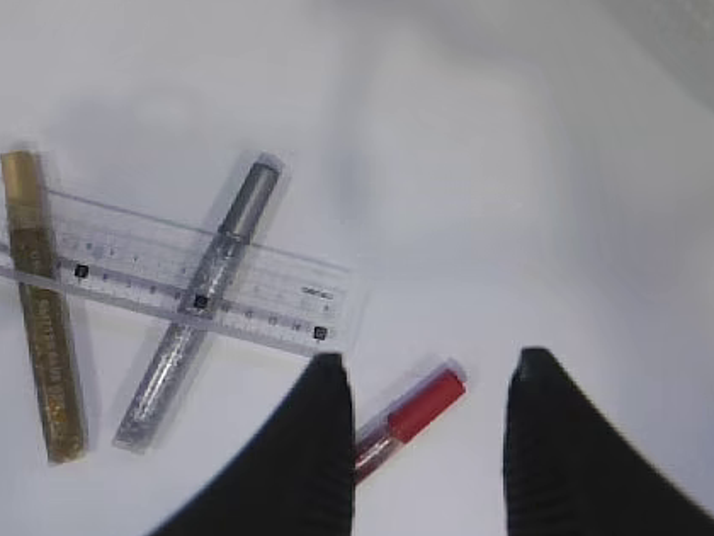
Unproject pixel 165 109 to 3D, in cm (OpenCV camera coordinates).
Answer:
(-8.0, -6.7, 35.8)

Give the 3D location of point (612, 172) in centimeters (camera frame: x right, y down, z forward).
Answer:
(10.4, -3.9, 33.2)

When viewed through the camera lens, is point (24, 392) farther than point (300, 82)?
Yes

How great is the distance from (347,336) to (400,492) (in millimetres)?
68

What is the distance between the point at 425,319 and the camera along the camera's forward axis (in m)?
0.35

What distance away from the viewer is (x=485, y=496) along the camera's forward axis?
352 millimetres

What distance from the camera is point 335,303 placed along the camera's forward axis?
354mm

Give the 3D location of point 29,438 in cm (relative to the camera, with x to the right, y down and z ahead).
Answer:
(-13.8, 7.1, 37.9)

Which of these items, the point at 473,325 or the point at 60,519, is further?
the point at 60,519

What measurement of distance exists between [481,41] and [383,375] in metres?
0.14

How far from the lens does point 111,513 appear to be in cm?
37.6

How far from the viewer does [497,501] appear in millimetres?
351

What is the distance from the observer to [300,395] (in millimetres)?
104

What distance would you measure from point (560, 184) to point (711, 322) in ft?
0.27

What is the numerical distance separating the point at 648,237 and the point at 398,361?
4.53 inches

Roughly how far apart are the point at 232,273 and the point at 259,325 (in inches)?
0.98

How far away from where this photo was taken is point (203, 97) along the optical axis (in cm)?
35.5

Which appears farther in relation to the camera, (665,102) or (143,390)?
(143,390)

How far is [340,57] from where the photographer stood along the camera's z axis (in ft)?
1.13

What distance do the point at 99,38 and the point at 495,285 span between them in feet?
0.65

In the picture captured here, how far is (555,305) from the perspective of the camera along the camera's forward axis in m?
0.34
